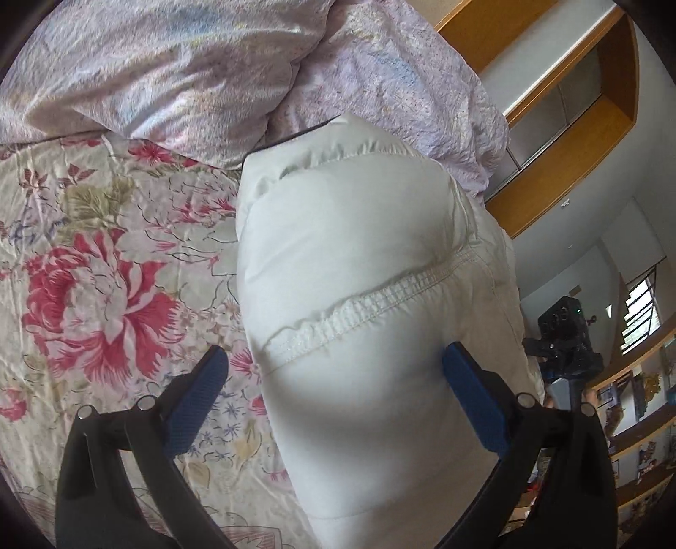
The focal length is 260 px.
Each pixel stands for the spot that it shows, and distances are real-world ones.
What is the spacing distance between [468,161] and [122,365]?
535mm

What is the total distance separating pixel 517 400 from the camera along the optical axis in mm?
63

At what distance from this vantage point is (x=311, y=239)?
11.2 cm

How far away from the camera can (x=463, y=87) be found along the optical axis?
311 millimetres

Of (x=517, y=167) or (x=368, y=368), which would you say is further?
(x=517, y=167)

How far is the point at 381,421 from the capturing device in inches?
3.63

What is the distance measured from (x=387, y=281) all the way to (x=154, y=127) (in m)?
0.255

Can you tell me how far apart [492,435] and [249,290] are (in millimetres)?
119

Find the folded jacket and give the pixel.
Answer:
[372, 296]

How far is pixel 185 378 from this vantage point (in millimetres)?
78

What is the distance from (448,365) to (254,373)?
0.392 ft

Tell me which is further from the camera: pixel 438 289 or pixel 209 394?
pixel 438 289

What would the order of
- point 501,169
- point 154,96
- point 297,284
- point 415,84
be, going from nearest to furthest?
point 297,284, point 154,96, point 415,84, point 501,169

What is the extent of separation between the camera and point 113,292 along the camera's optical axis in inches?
4.78

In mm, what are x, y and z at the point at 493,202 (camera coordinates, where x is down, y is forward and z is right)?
(-473, 1397, 1004)

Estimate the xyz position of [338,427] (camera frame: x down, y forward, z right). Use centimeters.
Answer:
(6.1, 9.1, 0.1)

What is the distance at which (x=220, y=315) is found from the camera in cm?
16.3

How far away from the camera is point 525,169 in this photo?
47.18 inches
